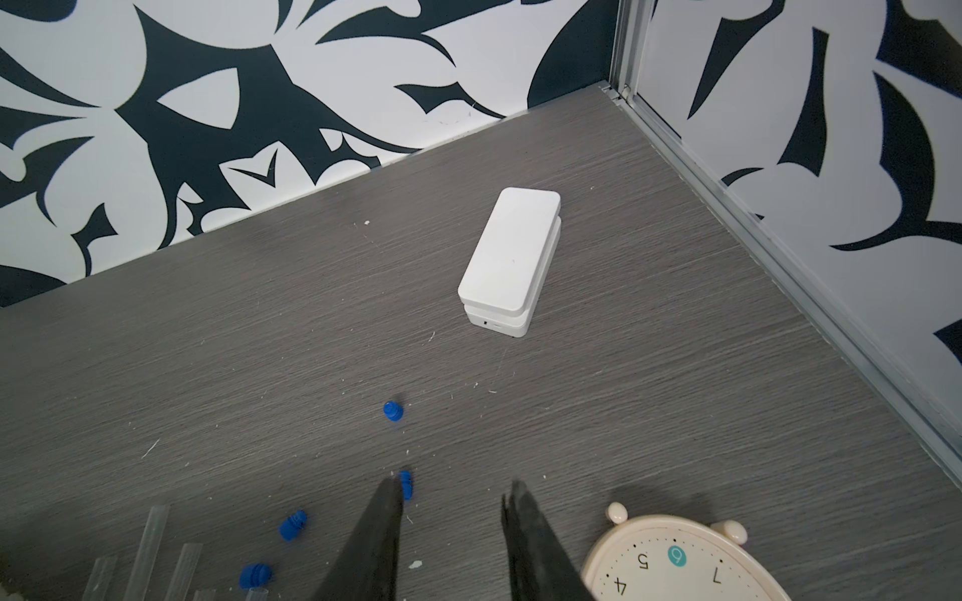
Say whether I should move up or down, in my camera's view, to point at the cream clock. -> down
